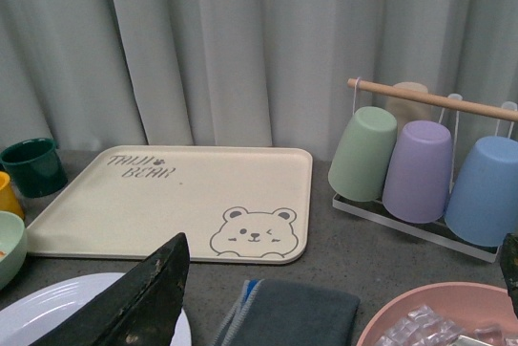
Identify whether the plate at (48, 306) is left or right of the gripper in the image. Left, I think.
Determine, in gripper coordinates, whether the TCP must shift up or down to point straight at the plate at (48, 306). Go down.
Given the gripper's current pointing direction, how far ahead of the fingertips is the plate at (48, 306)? 8 in ahead.
